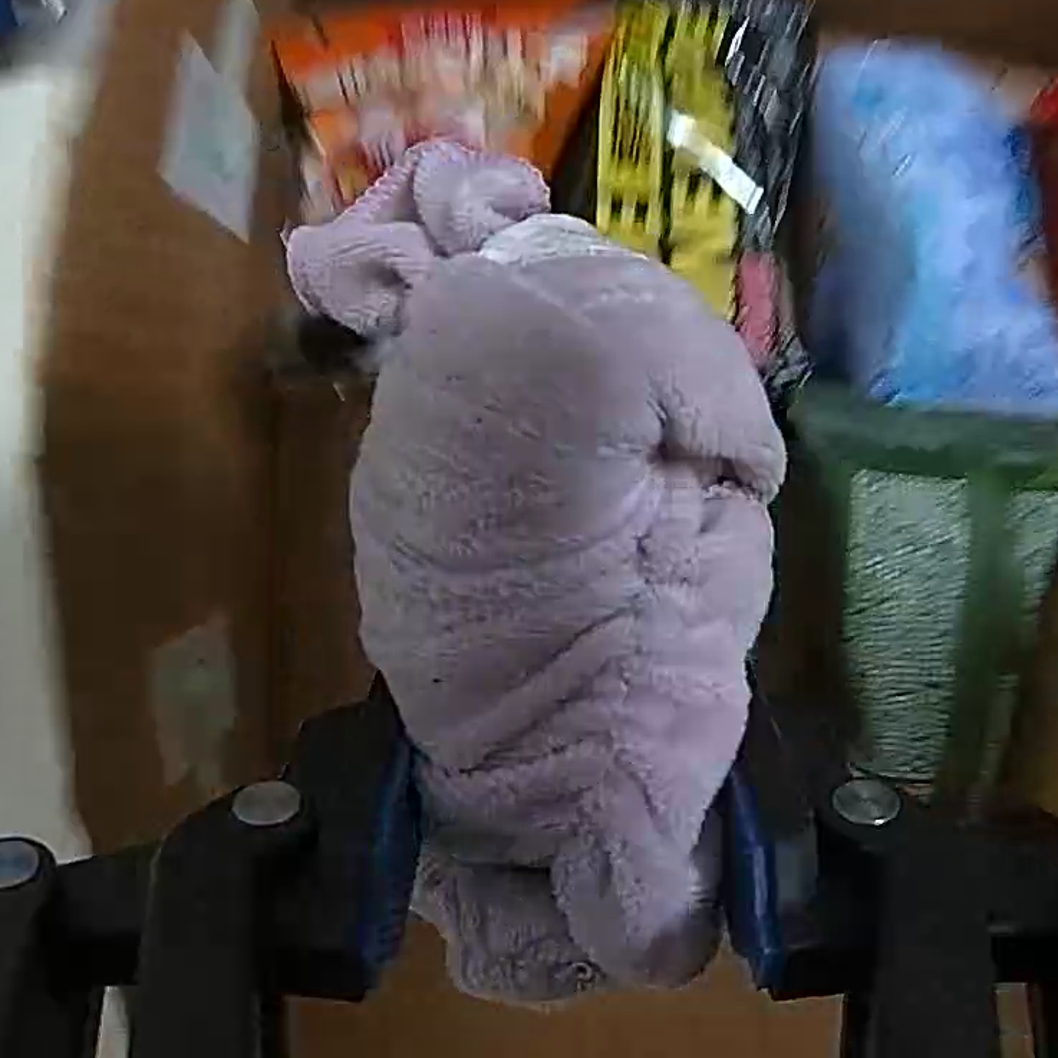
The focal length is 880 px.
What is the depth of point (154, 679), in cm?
13.8
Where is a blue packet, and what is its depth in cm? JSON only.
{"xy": [923, 233], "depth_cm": 18.6}
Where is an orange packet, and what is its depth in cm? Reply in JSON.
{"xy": [438, 76], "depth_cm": 17.8}
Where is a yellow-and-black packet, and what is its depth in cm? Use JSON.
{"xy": [695, 135], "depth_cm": 19.1}
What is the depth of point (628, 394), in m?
0.085
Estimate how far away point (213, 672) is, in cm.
16.4
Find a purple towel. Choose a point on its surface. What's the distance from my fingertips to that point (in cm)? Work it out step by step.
Where the fingertips would meet: at (556, 629), depth ≈ 13.1 cm
Purple towel: at (566, 579), depth ≈ 8.4 cm
Ahead = object depth - fingertip depth = 8.4 - 13.1 = -4.7 cm
Right of the fingertips ≈ 0.1 cm
Down from the fingertips ≈ -1.7 cm
Straight-line distance = √(ahead² + right² + down²) = √((-4.7)² + 0.1² + (-1.7)²) = 5.0 cm
